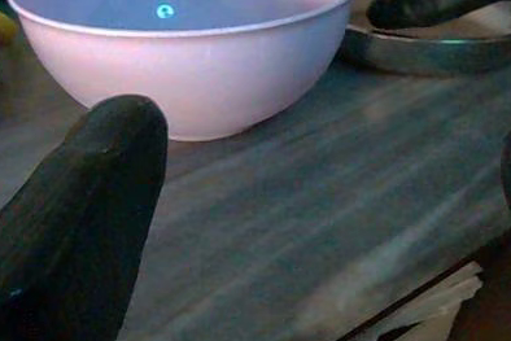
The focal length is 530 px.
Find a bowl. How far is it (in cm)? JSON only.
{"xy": [222, 30], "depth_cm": 16.7}
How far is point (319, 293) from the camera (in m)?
0.154
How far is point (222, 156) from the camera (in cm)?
21.2
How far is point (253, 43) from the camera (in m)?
0.174
